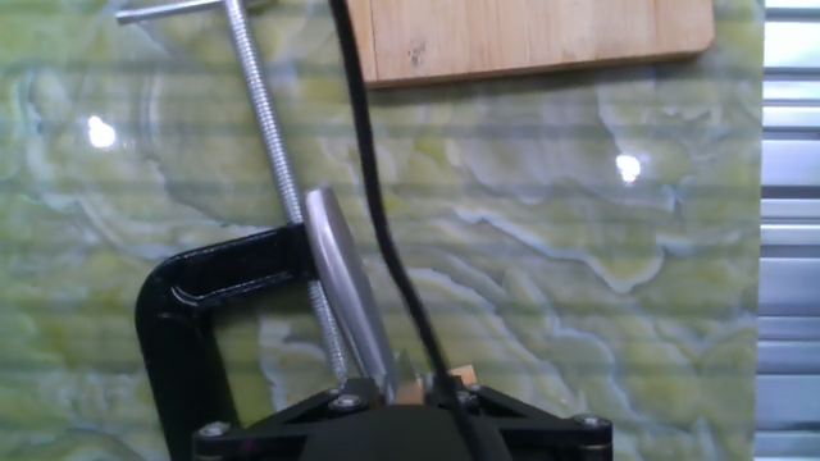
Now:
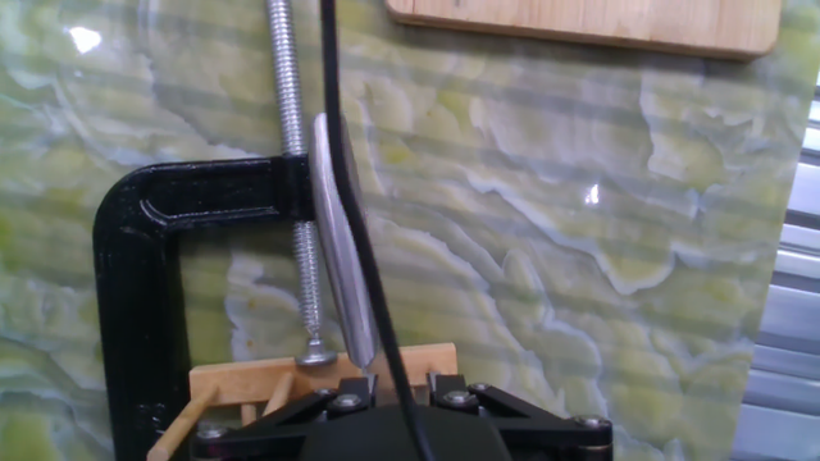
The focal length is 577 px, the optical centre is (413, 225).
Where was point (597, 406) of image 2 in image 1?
[618, 401]
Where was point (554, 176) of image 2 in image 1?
[534, 196]
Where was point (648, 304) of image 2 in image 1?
[647, 297]
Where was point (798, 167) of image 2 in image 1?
[764, 144]
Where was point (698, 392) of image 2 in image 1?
[712, 372]
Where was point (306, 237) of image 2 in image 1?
[320, 293]
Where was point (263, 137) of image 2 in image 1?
[267, 212]
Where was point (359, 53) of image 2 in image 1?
[338, 121]
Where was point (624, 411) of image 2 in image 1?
[644, 401]
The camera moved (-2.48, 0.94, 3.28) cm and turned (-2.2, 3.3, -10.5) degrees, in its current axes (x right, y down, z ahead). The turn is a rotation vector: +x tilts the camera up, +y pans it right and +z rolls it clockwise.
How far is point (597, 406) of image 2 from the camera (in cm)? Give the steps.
Match in image 1: (618, 401)
Lens distortion: small
With the camera's turn undone = (618, 401) rotated by (2.2, -3.3, 10.5) degrees = (547, 405)
Shift in x = 547 - 597 = -50 px
Pixels from centre = 547 - 413 = 134 px
Depth = (focal length * move right - pixels from centre * move ahead) / shift = (577 * (-2.48) - 134 * 3.28) / (-50) = (-1430.96 - 439.52) / (-50) = -1870.48 / (-50) = 37.4 cm
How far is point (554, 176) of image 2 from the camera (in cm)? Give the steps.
Match in image 1: (534, 196)
Lens distortion: small
With the camera's turn undone = (534, 196) rotated by (2.2, -3.3, 10.5) degrees = (505, 194)
Shift in x = 505 - 554 = -49 px
Pixels from centre = 505 - 413 = 92 px
Depth = (focal length * move right - pixels from centre * move ahead) / shift = (577 * (-2.48) - 92 * 3.28) / (-49) = (-1430.96 - 301.76) / (-49) = -1732.72 / (-49) = 35.4 cm
